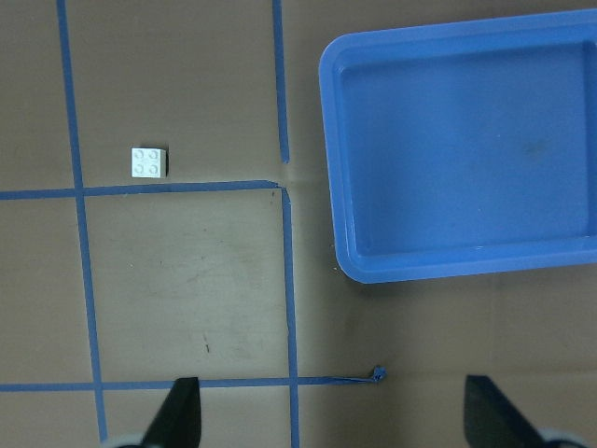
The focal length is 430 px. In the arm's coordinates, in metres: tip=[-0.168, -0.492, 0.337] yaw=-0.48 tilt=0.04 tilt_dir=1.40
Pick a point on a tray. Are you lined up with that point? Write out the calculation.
Tray: at (461, 125)
Spot straight below the gripper: (317, 251)
Gap right in the picture: about 0.164 m
Gap up in the picture: about 0.140 m
Picture right, in the arm's axes = (cos(yaw), sin(yaw)) = (cos(-0.48), sin(-0.48)) = (0.887, -0.462)
Picture up, in the arm's axes = (-sin(yaw), cos(yaw)) = (0.462, 0.887)
Move = gap right * picture right + gap up * picture up = 0.164 * (0.887, -0.462) + 0.140 * (0.462, 0.887) = (0.210, 0.048) m
Goal = tip + move = (-0.168, -0.492) + (0.210, 0.048) = (0.042, -0.444) m
Length of the move = sqrt(0.210^2 + 0.048^2) = 0.215 m
Lined up (within 0.02 m)? 0.215 >= 0.02, so no
